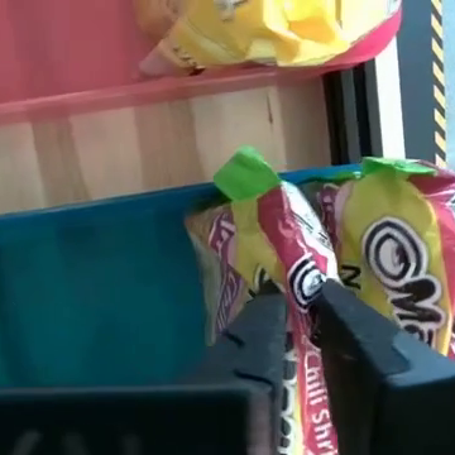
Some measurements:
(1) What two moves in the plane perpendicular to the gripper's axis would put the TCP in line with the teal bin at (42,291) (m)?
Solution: The in-plane displacement from the gripper axis to the teal bin at (42,291) amounts to 0.112 m left and 0.037 m down.
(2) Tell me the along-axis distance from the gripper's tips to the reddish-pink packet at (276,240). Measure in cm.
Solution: Moving straight along its axis, the tool tip reaches the level of the reddish-pink packet at (276,240) after 0.6 cm.
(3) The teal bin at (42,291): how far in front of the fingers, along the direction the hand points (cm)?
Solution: The teal bin at (42,291) lies ahead of the gripper tips, along the gripper axis, by 6.8 cm.
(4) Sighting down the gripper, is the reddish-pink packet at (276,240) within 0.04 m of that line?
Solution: yes
